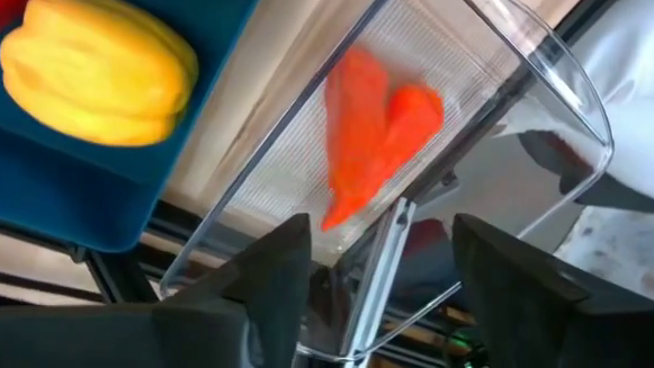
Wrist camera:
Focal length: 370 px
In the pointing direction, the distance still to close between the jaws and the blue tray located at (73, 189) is 13.7 centimetres.
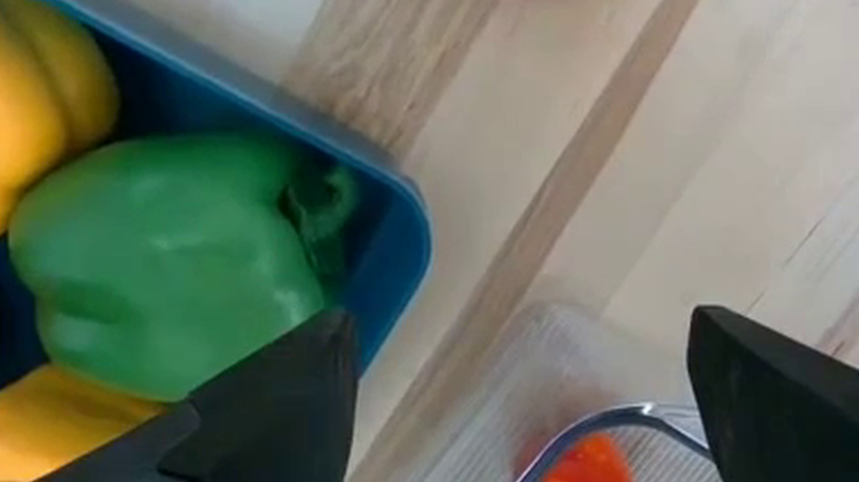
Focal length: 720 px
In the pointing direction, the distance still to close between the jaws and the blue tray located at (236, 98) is 6.9 centimetres.
